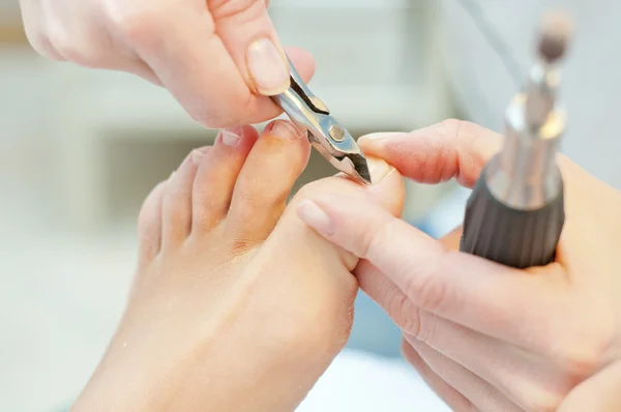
What depth would a depth sensor at the camera report for the black rubber grip near (511, 230)? Answer: The range from the camera to the black rubber grip near (511, 230) is 317 mm.
